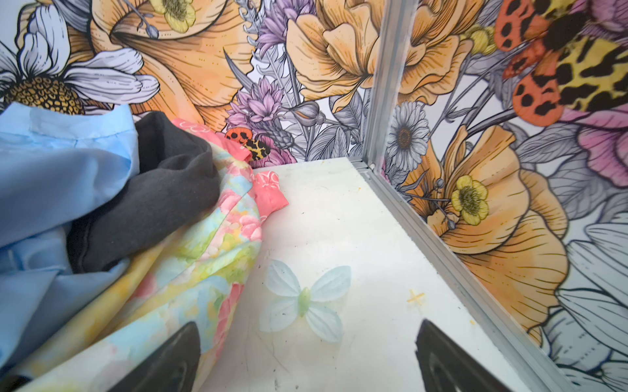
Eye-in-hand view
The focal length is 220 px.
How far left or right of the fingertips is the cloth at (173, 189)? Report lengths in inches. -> 4.4 to the left
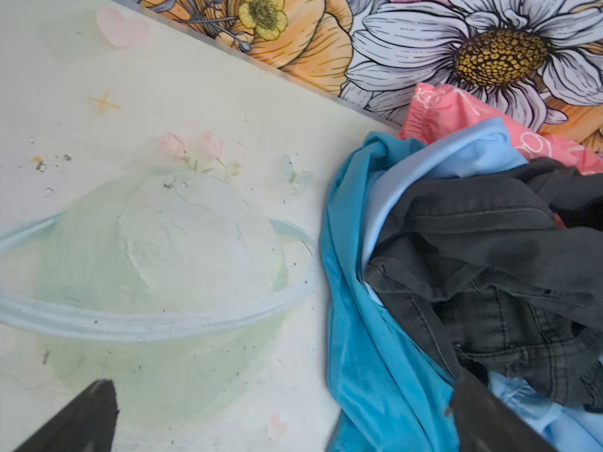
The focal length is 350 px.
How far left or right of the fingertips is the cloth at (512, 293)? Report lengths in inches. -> 7.7 to the right
